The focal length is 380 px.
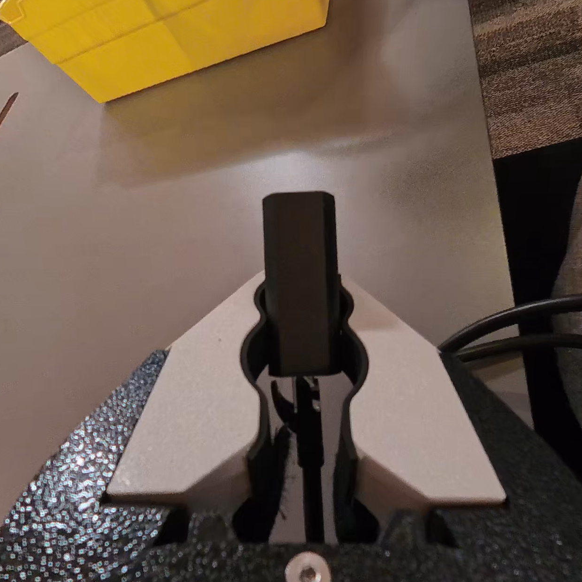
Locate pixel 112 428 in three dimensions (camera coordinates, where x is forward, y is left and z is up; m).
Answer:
(0.074, 0.035, -0.028)

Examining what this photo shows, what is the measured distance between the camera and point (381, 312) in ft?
0.357

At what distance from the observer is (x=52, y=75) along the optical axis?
0.555 m

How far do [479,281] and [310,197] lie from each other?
0.112 meters

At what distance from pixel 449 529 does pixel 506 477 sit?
1.5 cm

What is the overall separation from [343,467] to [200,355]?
0.042 metres

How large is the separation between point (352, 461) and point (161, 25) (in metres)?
0.402

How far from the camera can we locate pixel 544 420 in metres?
0.193

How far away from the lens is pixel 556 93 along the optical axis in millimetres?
1002

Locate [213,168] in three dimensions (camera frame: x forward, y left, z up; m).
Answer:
(0.305, 0.060, 0.093)

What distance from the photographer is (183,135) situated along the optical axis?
34.6 centimetres

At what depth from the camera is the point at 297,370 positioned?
10.1 cm

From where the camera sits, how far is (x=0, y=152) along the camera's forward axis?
50.1cm

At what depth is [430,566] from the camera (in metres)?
0.048

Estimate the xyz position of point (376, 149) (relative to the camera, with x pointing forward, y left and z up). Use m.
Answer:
(0.245, -0.055, 0.088)

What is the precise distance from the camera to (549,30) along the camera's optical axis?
3.650ft
